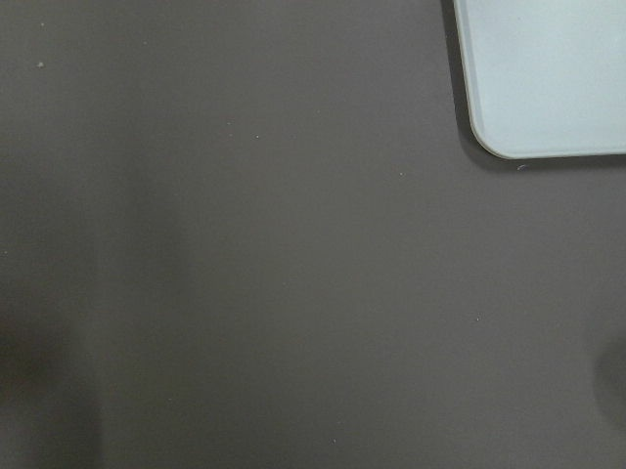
Question: What distance is the spot at (491, 48) from the camera at?
Answer: 15.4 inches.

Question: is the spot at (578, 73) behind the spot at (138, 347) depth-wise
Yes or no?
Answer: Yes.

Question: Next, the distance between the spot at (491, 48) and the spot at (174, 158).
Answer: 11.2 inches.

Question: The spot at (358, 256) — depth?
Answer: 14.0 inches.

Question: For this image, determine the depth of the spot at (13, 63).
Answer: 13.8 inches.

Question: Is distance camera to the spot at (174, 158) smaller than 9 inches? Yes or no?
Answer: No.

Question: What distance is the spot at (392, 257) from the camera at?
Answer: 14.1 inches.

